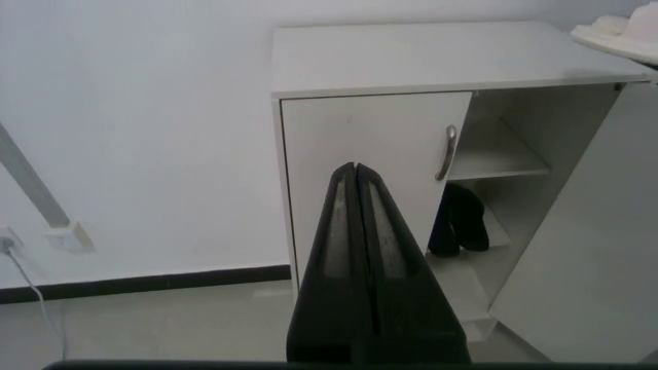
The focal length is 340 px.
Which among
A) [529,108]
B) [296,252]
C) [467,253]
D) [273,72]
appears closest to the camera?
[273,72]

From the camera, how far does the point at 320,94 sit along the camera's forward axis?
0.41 meters

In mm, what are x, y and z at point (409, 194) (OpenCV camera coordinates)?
(133, 9, 549)

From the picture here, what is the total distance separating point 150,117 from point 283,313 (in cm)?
67.7

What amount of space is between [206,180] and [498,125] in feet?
2.38

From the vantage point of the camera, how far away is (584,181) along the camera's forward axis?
59.0 cm

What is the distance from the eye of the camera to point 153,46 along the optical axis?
0.64m

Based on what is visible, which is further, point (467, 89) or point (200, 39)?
point (200, 39)

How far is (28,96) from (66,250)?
45.2 centimetres

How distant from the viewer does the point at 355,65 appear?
0.47 meters

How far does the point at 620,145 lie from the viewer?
53.0cm

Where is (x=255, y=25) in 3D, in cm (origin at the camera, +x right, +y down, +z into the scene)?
(-13.7, -31.0, 63.5)

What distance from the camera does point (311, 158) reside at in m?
0.47

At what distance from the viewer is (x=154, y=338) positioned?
997mm

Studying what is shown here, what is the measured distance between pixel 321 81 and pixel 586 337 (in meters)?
0.79

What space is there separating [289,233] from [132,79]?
457mm

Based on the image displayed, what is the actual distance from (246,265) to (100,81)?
64.5cm

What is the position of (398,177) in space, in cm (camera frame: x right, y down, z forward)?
(10.8, -1.8, 52.0)

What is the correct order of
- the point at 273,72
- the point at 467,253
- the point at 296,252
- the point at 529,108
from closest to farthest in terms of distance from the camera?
1. the point at 273,72
2. the point at 296,252
3. the point at 529,108
4. the point at 467,253

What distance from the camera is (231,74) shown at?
0.69 metres

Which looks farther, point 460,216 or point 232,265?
point 232,265

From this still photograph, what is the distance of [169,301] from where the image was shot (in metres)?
1.07

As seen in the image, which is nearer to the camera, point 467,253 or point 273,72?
point 273,72
